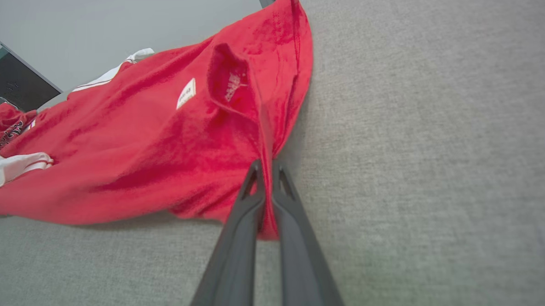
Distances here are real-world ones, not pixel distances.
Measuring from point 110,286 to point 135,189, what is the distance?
6.3cm

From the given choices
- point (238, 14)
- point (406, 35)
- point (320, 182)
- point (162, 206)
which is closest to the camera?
point (320, 182)

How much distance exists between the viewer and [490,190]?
3.79 inches

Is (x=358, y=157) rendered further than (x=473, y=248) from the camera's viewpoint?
Yes

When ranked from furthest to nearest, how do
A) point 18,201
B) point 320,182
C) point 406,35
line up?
point 18,201 → point 406,35 → point 320,182

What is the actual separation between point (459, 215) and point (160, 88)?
0.257m

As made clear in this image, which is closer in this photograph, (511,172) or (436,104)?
(511,172)

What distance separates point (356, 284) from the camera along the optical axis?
9.6 centimetres

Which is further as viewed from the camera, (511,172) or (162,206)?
(162,206)

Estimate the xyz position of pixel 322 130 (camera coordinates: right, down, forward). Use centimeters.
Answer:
(3.1, -1.4, 14.2)

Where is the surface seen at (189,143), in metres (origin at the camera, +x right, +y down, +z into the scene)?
(-0.057, -0.007, 0.154)

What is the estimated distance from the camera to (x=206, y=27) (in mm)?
665

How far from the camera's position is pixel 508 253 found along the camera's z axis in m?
0.083

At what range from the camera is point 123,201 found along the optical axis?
0.159 m

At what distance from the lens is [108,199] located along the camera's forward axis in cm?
16.2

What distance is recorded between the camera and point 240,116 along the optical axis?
0.145 m

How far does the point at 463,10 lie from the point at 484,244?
177 millimetres

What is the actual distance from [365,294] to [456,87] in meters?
0.125

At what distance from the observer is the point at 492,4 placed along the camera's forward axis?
6.27 inches

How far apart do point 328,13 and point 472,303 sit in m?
0.252

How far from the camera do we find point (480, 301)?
0.079 meters

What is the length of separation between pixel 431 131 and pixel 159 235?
0.173 meters

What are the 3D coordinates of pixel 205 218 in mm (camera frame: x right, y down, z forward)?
(-41, 40, 136)
